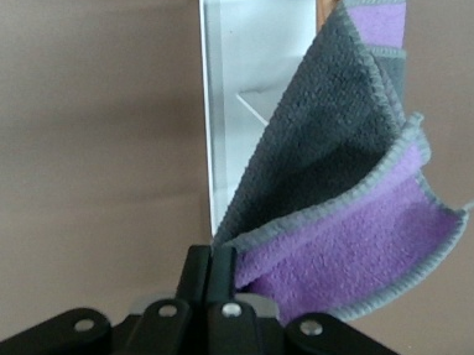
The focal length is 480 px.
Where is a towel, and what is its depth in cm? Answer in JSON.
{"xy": [334, 223], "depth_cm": 16.1}
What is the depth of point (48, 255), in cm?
34.4
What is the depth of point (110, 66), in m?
0.315
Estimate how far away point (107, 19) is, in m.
0.305
